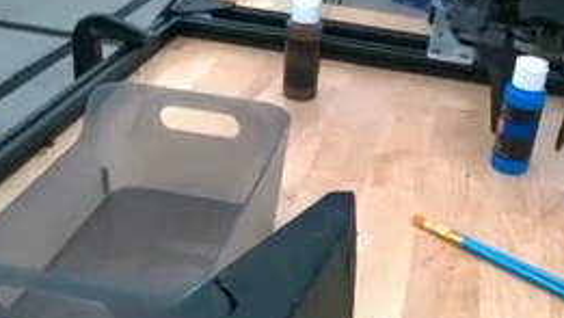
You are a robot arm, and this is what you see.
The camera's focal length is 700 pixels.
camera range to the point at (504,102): 562 millimetres
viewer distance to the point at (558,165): 592 millimetres
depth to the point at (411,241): 499 millimetres
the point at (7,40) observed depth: 2948 millimetres
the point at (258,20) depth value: 816 millimetres
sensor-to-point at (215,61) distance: 742 millimetres
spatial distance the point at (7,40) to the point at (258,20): 2397 millimetres
